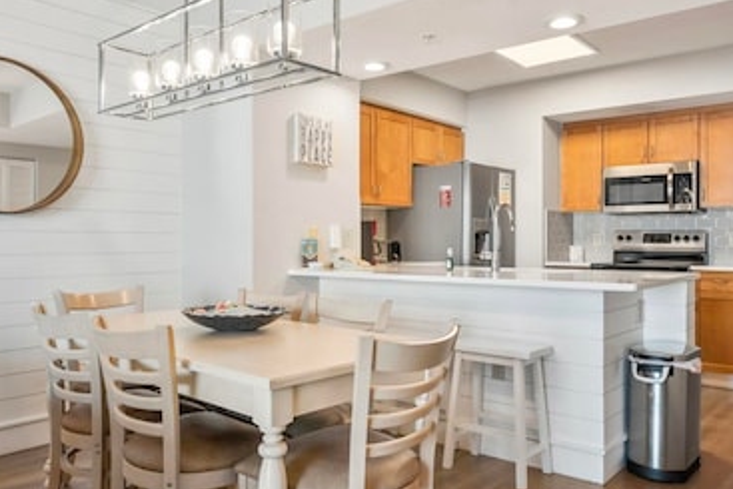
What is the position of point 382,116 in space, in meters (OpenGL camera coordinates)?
(0.13, 1.04, -5.26)

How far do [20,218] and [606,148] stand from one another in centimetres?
472

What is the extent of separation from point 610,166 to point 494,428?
3349mm

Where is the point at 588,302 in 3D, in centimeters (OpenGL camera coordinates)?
(105, -28, -303)

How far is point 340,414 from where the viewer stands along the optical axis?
96.2 inches

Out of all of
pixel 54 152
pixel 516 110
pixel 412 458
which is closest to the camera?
pixel 412 458

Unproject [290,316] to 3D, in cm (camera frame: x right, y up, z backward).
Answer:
(-35, -34, -297)

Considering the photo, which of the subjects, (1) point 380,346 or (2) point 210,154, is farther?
(2) point 210,154

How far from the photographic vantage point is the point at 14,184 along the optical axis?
134 inches

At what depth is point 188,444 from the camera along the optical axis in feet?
6.49

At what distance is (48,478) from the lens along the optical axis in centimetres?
243

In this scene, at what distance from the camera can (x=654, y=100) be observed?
5.16 meters

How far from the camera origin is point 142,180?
3.98 meters

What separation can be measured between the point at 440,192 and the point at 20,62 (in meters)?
3.18

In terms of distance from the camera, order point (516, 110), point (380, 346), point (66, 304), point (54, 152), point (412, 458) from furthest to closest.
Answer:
1. point (516, 110)
2. point (54, 152)
3. point (66, 304)
4. point (412, 458)
5. point (380, 346)

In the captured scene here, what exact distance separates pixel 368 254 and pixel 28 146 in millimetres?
2783

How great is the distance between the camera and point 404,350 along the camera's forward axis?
5.26 feet

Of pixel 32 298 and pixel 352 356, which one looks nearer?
pixel 352 356

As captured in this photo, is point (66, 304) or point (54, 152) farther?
point (54, 152)

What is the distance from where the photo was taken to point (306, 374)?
5.64 ft

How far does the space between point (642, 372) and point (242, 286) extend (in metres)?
2.25

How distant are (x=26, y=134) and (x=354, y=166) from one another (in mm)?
2066

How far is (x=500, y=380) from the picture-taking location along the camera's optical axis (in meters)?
3.39
